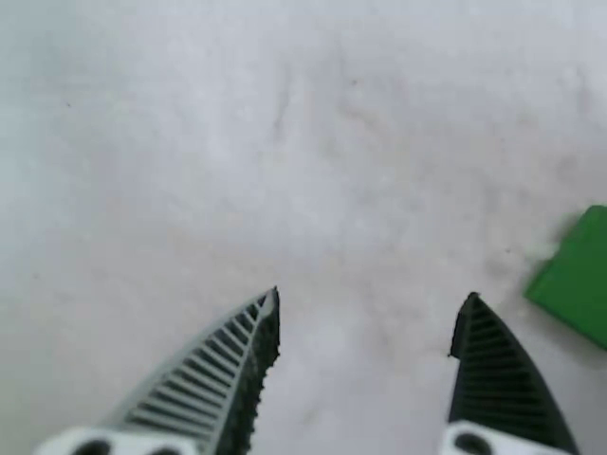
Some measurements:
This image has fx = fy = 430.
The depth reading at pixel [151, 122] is 15.4 centimetres.
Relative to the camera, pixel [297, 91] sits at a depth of 14.7 centimetres.
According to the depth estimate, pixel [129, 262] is 15.6 centimetres from the camera.
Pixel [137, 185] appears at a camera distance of 15.6 centimetres.
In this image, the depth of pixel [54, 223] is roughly 16.0 centimetres.
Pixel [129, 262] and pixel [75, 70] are 7.3 centimetres apart.
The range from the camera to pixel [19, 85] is 16.1 centimetres.
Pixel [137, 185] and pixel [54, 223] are 3.6 centimetres apart.
